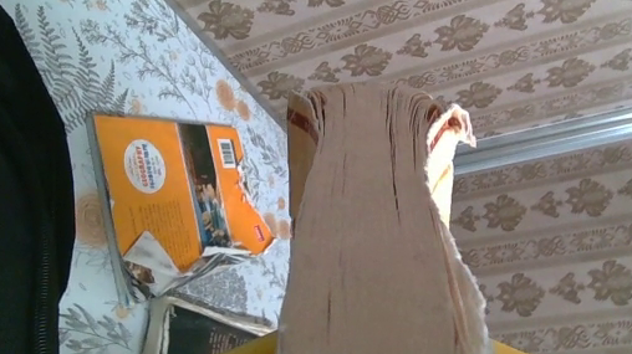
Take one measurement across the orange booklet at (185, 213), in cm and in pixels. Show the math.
Real size ≈ 15.7 cm
Endpoints: (167, 119), (198, 275)
Apparent size = √((198 − 167)² + (275 − 119)²) = 159 px
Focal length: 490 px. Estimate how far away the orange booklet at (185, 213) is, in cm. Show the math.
Distance from the camera = focal length × real size / apparent size = 490 × 15.7 / 159 = 48.4 cm
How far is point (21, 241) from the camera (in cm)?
21.2
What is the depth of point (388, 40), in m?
0.653
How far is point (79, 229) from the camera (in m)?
0.369
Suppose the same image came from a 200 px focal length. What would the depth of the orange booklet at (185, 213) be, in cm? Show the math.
Distance from the camera = focal length × real size / apparent size = 200 × 15.7 / 159 = 19.7 cm
